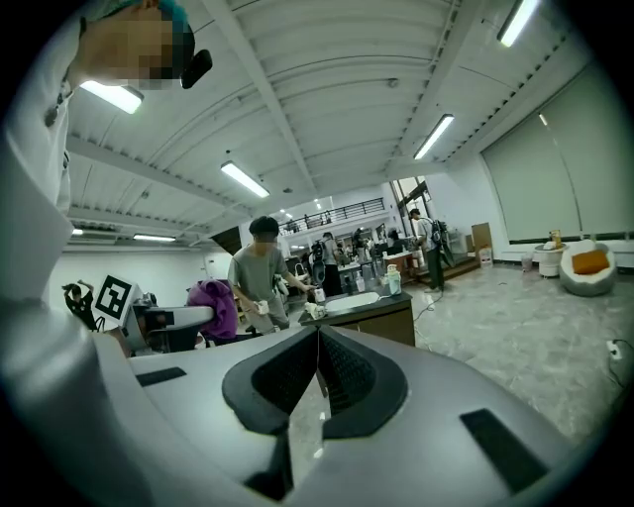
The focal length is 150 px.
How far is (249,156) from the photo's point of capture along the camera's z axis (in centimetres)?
194.3

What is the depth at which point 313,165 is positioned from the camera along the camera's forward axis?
2.65 metres

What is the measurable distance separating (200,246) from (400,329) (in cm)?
569.5

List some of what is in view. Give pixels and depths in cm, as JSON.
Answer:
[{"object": "cabinet", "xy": [381, 322], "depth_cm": 92.8}]

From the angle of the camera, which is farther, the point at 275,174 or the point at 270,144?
the point at 275,174

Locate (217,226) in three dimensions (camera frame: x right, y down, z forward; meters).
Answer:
(-3.085, -0.832, 4.056)

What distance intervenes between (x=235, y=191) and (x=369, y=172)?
3.17 metres

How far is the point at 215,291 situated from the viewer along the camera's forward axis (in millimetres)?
208

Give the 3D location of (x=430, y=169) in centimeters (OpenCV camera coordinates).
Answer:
(298.9, -223.8, 316.2)

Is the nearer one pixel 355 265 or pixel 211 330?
pixel 211 330

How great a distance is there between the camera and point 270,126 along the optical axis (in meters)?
1.51

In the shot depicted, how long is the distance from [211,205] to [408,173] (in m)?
4.88

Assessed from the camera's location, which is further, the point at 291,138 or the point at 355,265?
the point at 355,265

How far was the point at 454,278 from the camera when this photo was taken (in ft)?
8.46

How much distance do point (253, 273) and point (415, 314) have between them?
86.82 inches

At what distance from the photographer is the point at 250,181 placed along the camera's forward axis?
2106 millimetres

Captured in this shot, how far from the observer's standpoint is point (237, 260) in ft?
3.92

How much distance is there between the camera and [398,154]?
2547 mm
